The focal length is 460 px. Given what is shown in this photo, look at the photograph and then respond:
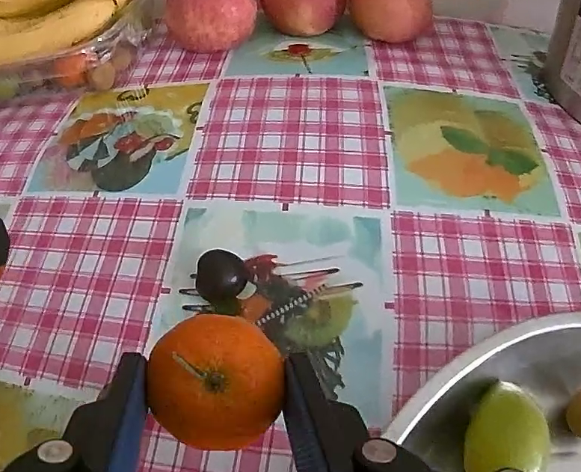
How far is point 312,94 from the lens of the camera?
1.070ft

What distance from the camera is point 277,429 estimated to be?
0.640ft

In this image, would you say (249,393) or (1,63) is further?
(1,63)

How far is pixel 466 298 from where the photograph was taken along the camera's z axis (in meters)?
0.230

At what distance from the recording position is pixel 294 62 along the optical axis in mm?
358

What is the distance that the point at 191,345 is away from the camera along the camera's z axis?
0.110 meters

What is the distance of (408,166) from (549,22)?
29.8 cm

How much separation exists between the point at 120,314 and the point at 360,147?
180 millimetres

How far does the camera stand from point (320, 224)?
10.28 inches

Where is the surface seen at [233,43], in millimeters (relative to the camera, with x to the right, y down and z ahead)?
(-44, -165, 366)

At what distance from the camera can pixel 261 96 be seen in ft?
1.074

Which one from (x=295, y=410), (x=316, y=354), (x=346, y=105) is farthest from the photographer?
(x=346, y=105)

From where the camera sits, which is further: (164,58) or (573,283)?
(164,58)

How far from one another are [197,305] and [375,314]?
9.2 cm

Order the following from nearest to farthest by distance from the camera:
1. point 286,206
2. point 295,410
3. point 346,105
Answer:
point 295,410 → point 286,206 → point 346,105

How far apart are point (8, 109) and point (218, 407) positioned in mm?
380

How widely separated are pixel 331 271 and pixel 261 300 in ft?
0.132

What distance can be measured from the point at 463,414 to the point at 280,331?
0.099 metres

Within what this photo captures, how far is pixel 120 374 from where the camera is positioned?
0.332 ft

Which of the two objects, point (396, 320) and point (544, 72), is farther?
point (544, 72)

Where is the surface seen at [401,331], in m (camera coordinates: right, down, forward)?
(0.057, 0.047, 0.222)

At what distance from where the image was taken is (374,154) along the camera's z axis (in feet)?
0.949

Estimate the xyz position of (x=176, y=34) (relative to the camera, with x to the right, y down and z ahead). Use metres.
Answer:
(-0.091, -0.173, 0.356)
